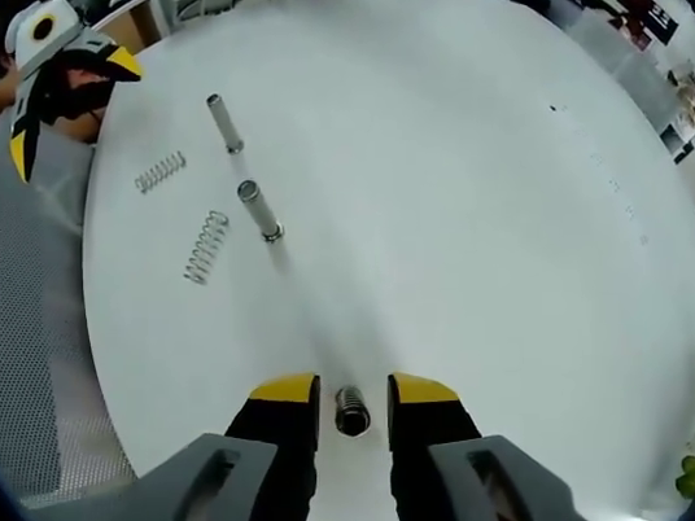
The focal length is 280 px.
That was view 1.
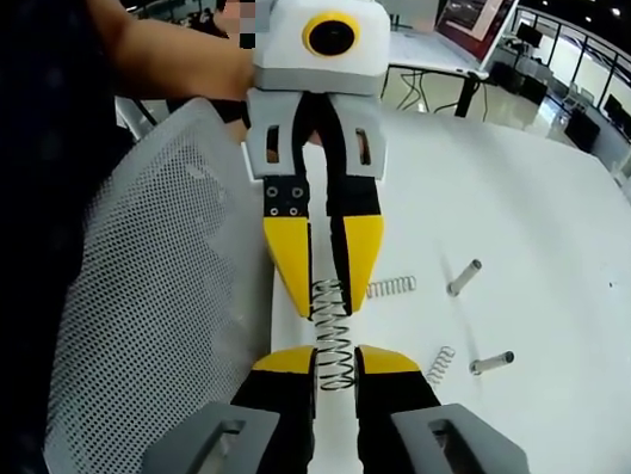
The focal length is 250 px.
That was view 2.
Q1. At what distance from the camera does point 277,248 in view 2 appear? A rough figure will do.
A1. 4 in from the camera.

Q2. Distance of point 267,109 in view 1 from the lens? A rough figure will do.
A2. Its depth is about 9 in.

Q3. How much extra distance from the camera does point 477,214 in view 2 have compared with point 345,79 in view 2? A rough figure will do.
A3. Point 477,214 in view 2 is farther by 7 in.

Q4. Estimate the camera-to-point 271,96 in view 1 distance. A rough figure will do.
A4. 9 in from the camera.

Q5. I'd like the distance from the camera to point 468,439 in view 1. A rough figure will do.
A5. Close to 2 in.

